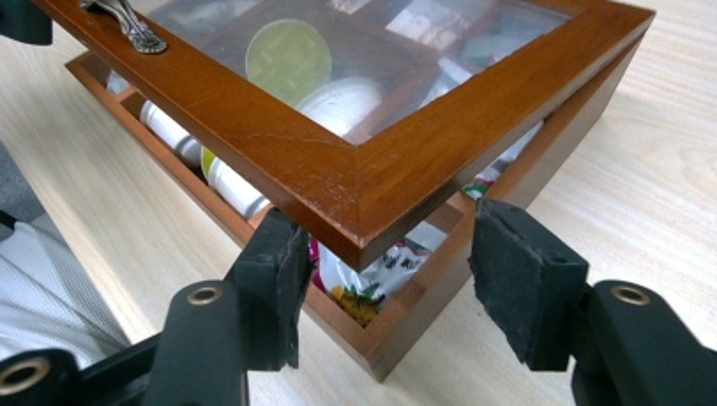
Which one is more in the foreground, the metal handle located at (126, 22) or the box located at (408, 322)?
The box.
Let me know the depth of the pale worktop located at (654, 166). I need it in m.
Approximately 0.197 m.
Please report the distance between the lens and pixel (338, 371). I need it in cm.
Approximately 16.2 cm.
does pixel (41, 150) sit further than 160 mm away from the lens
Yes.
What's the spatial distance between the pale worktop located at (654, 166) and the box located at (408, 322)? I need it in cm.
Approximately 16.4 cm.
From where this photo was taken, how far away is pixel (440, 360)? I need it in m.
Approximately 0.160 m.
